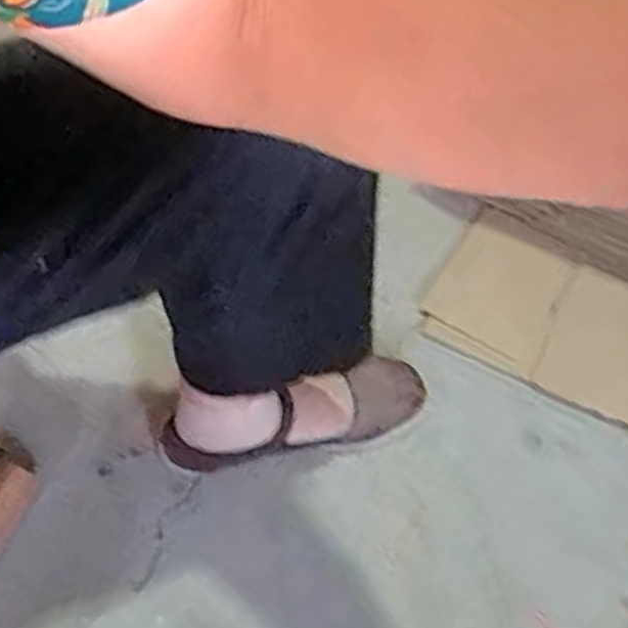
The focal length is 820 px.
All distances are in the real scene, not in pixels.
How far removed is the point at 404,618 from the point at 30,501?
311mm

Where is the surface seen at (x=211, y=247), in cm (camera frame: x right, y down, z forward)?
(-4.6, -3.0, 36.4)

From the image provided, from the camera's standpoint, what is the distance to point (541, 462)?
27.30 inches

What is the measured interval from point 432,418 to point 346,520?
4.55 inches

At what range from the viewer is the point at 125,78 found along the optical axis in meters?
0.26

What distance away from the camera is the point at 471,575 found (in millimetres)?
656

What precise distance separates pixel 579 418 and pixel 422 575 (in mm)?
188

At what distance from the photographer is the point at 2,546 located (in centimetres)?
63.3

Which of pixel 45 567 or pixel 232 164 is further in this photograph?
pixel 45 567

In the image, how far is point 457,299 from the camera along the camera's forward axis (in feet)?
2.44

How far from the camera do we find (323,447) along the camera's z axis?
695 millimetres

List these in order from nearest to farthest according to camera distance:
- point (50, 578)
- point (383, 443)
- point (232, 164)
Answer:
1. point (232, 164)
2. point (50, 578)
3. point (383, 443)

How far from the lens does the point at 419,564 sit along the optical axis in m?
0.66

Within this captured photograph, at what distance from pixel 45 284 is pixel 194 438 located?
274 millimetres

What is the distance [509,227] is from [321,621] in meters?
0.40

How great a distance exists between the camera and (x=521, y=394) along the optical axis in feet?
2.34

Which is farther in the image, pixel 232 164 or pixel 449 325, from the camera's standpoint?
pixel 449 325

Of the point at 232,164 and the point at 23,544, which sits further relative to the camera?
the point at 23,544

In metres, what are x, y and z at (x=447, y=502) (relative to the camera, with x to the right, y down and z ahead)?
(0.110, 0.157, 0.683)

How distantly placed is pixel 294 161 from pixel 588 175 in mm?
158

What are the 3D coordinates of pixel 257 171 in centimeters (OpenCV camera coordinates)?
(-2.4, -5.9, 34.1)

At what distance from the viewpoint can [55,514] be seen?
25.71 inches

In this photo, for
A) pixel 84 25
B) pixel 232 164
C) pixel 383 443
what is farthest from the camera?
pixel 383 443
